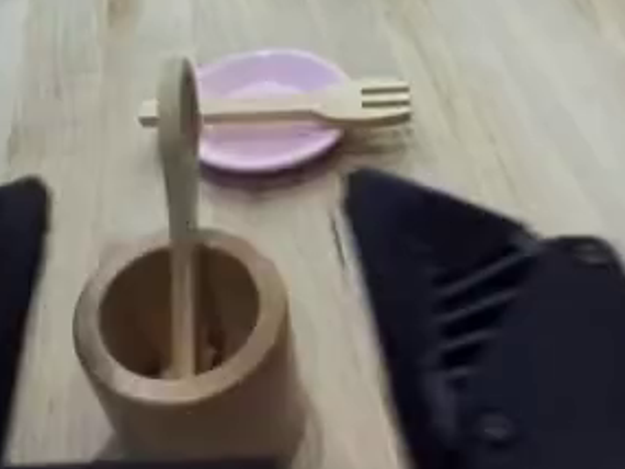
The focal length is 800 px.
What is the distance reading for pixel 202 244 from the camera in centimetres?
22.8

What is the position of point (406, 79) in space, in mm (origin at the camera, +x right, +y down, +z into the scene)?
(41, -69, 361)

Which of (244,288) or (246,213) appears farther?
(246,213)

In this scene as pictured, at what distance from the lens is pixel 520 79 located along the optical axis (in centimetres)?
35.5

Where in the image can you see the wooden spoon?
[176,200]

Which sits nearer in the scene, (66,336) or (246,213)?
(66,336)

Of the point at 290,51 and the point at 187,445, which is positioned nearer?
the point at 187,445

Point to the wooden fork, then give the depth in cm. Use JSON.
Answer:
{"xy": [286, 112], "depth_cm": 32.8}

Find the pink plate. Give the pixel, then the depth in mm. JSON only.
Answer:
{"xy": [257, 147], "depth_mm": 328}

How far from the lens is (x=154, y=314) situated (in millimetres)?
240

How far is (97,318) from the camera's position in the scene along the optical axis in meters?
0.213

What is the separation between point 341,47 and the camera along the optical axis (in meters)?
0.381

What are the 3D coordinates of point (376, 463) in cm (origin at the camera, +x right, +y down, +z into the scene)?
(1.7, 6.6, 24.2)

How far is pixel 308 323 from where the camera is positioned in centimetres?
27.7

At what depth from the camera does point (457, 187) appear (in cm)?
31.4

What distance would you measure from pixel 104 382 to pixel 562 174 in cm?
19.4

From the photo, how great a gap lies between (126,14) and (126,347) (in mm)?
247

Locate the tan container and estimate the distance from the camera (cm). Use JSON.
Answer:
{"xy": [191, 421], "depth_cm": 20.3}

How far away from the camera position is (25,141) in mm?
353

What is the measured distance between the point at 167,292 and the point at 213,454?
0.160ft

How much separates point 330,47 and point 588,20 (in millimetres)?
116
